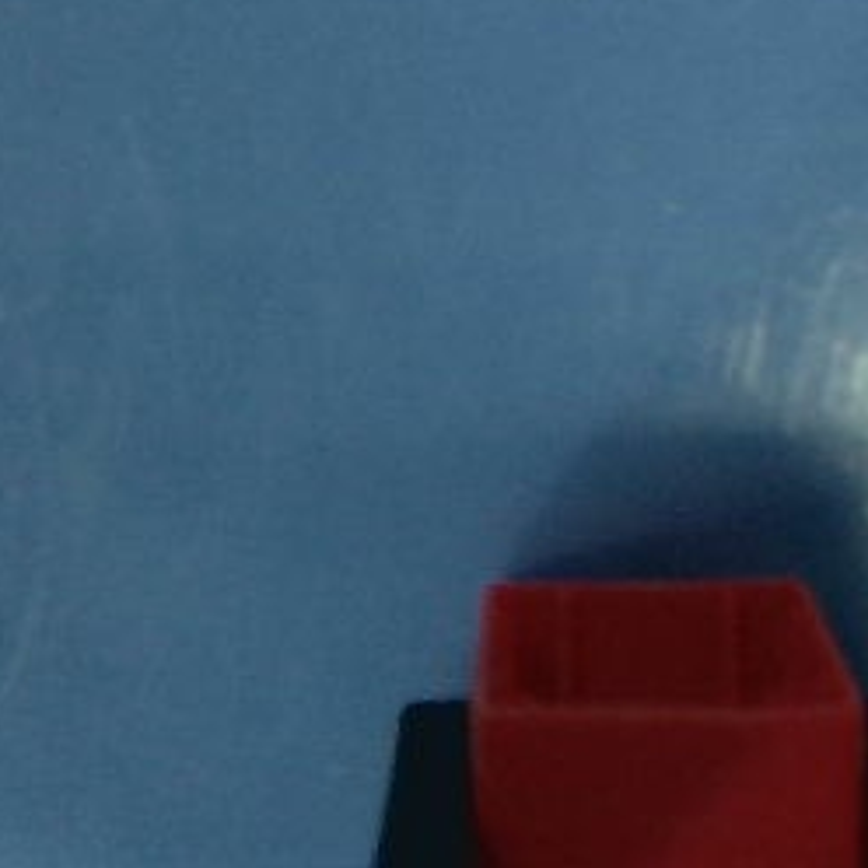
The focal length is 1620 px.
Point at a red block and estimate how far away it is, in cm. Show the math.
Position in the image: (663, 726)
Endpoints: (477, 810), (862, 810)
Span in the image = 862 - 477 = 385 px
Physical span ≈ 3.2 cm
Depth = focal length · physical span / span in the image = 1620 · 3.2 / 385 = 13.5 cm
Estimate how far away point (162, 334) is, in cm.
15.8
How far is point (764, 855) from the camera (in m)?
0.13
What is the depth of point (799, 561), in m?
0.17
